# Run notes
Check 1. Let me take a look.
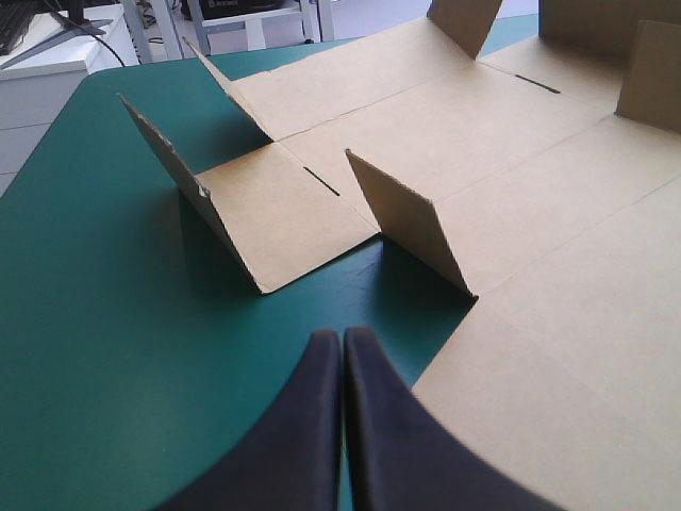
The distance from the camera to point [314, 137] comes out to 52 cm.
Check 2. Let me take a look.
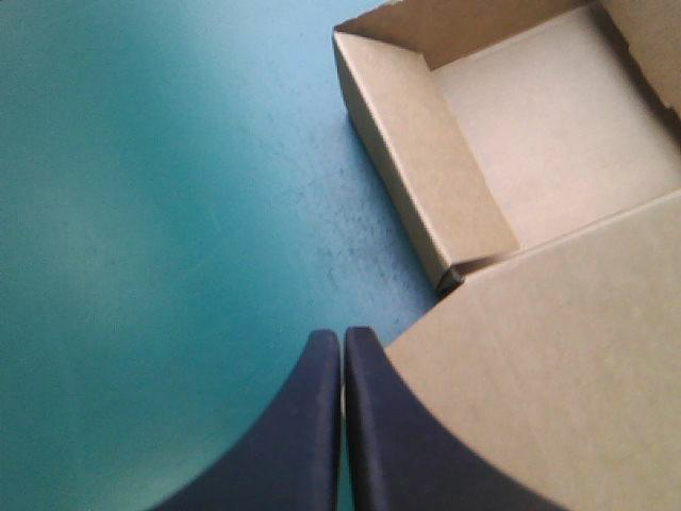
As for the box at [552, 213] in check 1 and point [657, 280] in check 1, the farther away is the box at [552, 213] in check 1.
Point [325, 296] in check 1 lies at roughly 36 cm from the camera.
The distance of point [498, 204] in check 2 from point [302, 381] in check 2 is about 34 cm.
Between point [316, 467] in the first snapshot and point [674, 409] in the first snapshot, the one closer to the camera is point [316, 467] in the first snapshot.
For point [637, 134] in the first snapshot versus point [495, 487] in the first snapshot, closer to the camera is point [495, 487] in the first snapshot.
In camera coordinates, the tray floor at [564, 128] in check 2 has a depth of 42 cm.
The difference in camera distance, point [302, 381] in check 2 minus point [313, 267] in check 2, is -33 cm.
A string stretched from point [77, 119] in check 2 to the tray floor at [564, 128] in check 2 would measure 42 cm.
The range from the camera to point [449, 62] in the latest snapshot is 45 cm.
